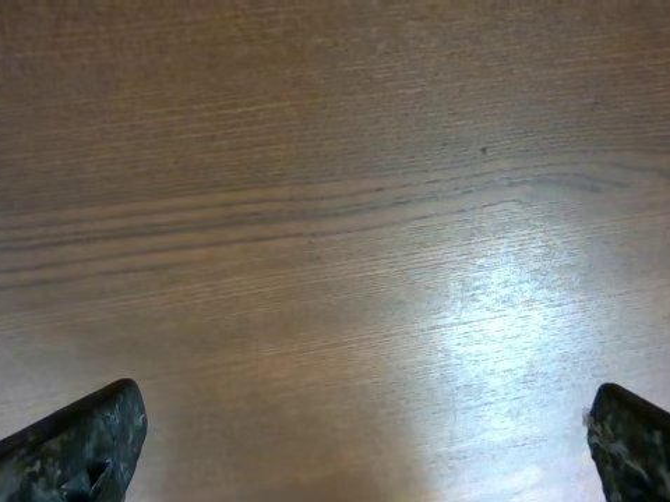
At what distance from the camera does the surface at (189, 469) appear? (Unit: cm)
30.1 cm.

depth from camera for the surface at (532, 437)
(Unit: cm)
32.8 cm.

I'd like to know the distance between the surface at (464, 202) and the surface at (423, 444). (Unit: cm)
17.9 cm.

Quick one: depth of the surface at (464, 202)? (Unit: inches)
9.6 in.

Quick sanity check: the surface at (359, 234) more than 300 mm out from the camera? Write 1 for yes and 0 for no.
0

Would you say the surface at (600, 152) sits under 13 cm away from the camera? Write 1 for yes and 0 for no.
0

